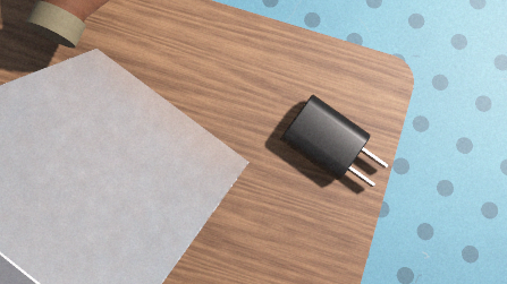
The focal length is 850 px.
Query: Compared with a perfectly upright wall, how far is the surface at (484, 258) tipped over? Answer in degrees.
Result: 90
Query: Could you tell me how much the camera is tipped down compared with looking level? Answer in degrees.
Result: 81
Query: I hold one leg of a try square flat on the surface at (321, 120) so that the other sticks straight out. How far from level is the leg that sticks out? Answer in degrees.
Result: 90
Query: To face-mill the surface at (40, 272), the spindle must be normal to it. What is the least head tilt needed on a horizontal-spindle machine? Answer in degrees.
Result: 27
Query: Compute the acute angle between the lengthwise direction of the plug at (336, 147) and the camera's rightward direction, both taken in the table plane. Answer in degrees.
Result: 35
